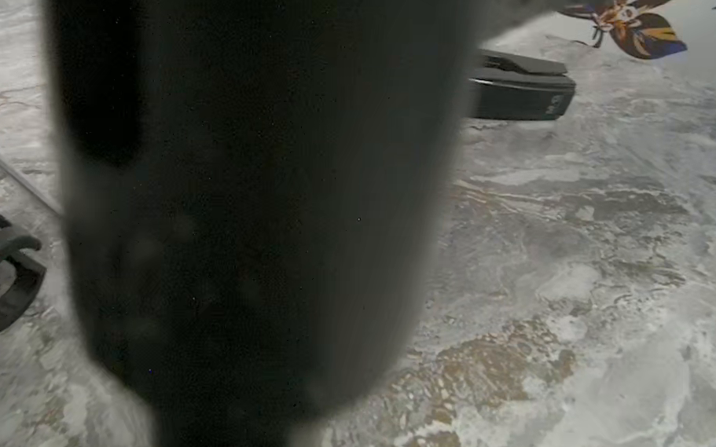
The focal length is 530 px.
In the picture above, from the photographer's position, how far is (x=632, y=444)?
0.702ft

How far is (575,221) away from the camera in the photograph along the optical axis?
315 millimetres

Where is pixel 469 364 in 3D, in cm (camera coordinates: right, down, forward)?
(3.8, 4.9, 22.0)

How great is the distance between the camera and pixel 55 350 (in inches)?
6.66

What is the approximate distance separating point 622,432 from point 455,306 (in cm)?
6.6

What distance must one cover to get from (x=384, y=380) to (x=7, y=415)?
0.129 m

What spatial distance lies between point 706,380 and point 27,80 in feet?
1.225

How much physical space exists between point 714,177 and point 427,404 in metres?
0.281

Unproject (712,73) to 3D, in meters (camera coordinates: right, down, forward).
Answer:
(0.311, -0.132, 0.574)

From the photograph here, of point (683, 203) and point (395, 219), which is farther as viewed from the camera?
point (683, 203)

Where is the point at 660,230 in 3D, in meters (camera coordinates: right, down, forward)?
(0.151, 0.002, 0.327)

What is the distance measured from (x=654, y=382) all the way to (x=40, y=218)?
0.846 ft

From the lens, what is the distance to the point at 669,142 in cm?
41.9

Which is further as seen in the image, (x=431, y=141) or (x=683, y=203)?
(x=683, y=203)

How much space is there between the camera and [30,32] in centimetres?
34.9

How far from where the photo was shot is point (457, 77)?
5.5cm

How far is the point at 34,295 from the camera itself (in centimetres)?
17.8

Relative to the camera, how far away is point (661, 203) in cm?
34.9

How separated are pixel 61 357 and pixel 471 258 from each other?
0.185 metres

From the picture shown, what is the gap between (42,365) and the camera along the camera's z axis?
6.46 inches
